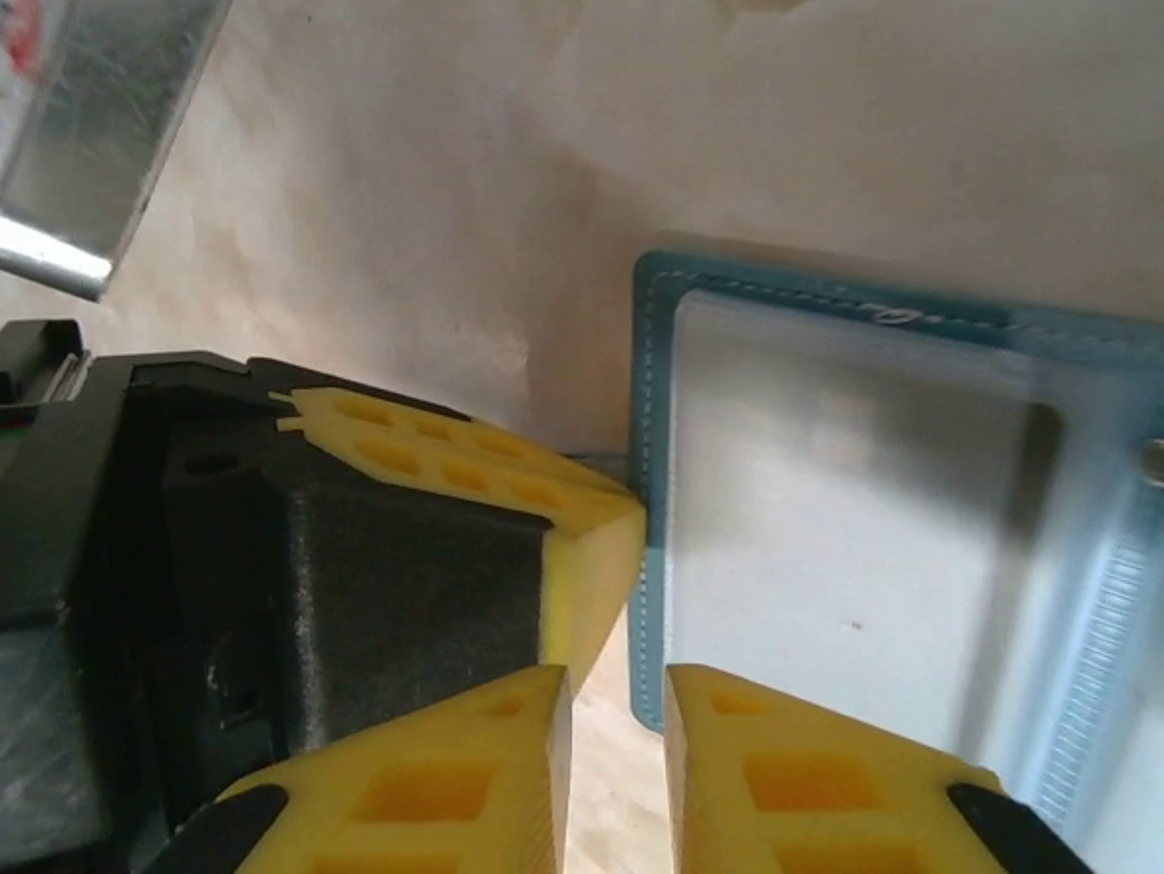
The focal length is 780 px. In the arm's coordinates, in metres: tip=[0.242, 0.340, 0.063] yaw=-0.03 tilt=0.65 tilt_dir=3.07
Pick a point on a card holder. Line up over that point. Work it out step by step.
Card holder: pixel (952, 521)
Where the gripper would land: (778, 540)
Error right in the image ≈ 0.025 m
Error up in the image ≈ 0.012 m
Image right, in the arm's axes = (cos(yaw), sin(yaw)) = (cos(-0.03), sin(-0.03)) = (1.000, -0.030)
Image up, in the arm's axes = (-sin(yaw), cos(yaw)) = (0.030, 1.000)
Move = error right × image right + error up × image up = 0.025 × (1.000, -0.030) + 0.012 × (0.030, 1.000) = (0.025, 0.011) m
Target = tip + move = (0.242, 0.340) + (0.025, 0.011) = (0.267, 0.351) m
Length of the move = √(0.025² + 0.011²) = 0.027 m
Already lined up (within 0.02 m)? 0.027 ≥ 0.02, so no
